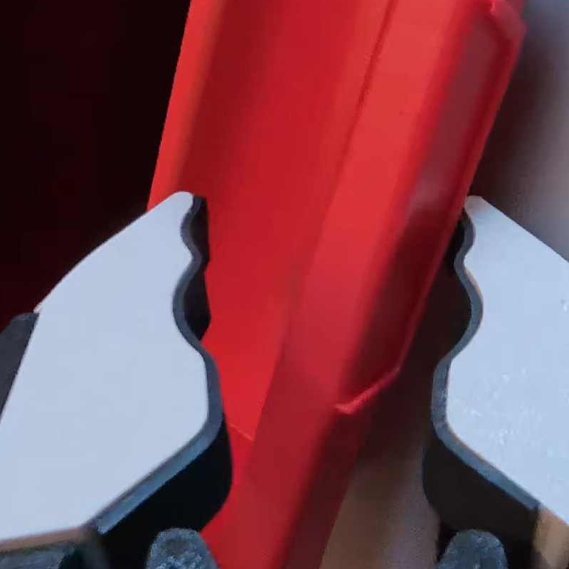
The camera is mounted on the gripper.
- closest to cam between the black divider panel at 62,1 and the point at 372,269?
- the point at 372,269
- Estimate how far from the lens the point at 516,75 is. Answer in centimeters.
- Close to 13.0 cm.
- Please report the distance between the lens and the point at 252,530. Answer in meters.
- About 0.130 m from the camera.
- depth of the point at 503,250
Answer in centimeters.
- Roughly 10.3 cm.
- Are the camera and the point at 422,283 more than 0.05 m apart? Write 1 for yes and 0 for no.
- 1
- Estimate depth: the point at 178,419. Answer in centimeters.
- Looks like 7.7 cm.
